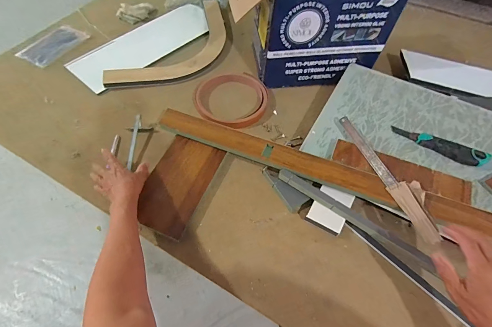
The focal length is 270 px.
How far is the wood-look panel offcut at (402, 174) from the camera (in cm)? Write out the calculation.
Edge pixels: (334, 149), (471, 194)
Actual size ≈ 29.5 cm
Apparent size = √((471 - 334)² + (194 - 149)²) = 144 px
Depth = focal length × actual size / apparent size = 270 × 29.5 / 144 = 55.3 cm
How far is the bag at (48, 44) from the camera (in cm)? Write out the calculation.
Edge pixels: (15, 55), (90, 36)
Actual size ≈ 23.0 cm
Apparent size = √((90 - 15)² + (55 - 36)²) = 77 px
Depth = focal length × actual size / apparent size = 270 × 23.0 / 77 = 80.6 cm
